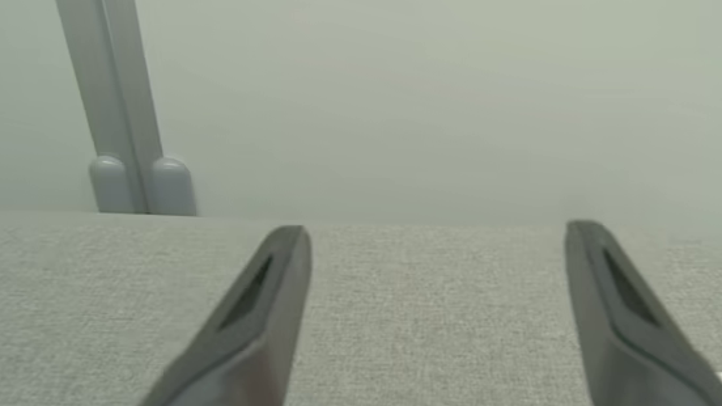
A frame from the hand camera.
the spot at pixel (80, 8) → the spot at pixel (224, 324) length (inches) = 24.5
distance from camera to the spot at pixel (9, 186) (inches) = 29.4
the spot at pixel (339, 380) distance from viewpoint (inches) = 11.3
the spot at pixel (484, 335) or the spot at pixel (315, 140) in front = spot at pixel (484, 335)
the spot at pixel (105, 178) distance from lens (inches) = 28.3
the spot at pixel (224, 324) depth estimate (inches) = 3.6
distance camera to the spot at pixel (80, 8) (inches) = 24.6
